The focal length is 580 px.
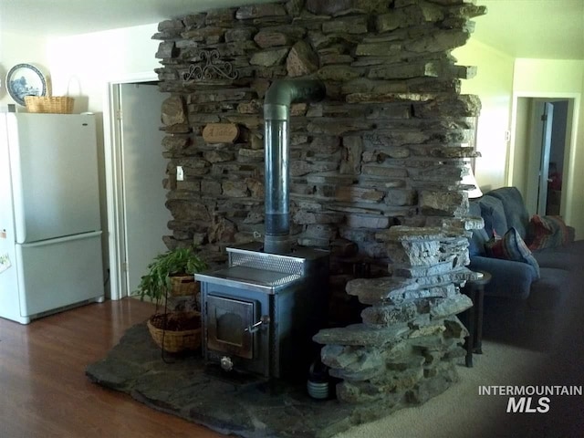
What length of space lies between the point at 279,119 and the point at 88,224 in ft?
7.14

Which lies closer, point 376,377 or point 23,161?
point 376,377

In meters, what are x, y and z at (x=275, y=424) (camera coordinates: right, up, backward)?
(-0.08, -0.95, -2.67)

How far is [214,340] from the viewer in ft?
10.2

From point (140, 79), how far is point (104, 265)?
5.11 ft

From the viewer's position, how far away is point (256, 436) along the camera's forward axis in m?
2.62

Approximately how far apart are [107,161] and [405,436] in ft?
10.1

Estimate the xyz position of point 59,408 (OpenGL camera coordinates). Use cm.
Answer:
(-118, -97, -295)

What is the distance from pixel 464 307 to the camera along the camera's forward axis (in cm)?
311

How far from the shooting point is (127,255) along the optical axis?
471 cm

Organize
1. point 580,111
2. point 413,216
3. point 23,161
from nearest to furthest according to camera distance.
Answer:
point 580,111 < point 413,216 < point 23,161

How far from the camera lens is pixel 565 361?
2.62m

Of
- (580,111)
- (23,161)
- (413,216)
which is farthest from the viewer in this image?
(23,161)

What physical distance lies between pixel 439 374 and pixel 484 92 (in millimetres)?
2549

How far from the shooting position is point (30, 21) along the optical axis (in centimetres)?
406

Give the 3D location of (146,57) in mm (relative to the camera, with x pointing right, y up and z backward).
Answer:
(-1061, 1181, -4211)

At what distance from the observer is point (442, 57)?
3051mm

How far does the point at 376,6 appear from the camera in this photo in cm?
315

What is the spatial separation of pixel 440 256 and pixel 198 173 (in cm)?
184

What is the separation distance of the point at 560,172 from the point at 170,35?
8.64ft

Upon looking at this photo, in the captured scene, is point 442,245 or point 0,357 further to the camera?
point 0,357

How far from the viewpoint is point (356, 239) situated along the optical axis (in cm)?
341
